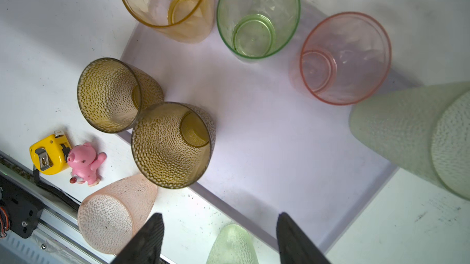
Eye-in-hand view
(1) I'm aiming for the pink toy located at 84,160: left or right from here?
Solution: left
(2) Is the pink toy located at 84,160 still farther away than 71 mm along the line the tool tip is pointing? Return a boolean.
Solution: true
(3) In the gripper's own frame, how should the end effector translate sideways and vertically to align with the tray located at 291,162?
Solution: 100 mm to the right and 69 mm down
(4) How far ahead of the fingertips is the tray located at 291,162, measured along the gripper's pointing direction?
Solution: roughly 129 mm
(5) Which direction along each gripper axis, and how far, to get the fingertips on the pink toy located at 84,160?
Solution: 198 mm to the left, 76 mm down and 146 mm forward
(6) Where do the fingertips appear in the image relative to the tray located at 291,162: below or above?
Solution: below
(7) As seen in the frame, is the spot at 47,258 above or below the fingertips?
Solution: below
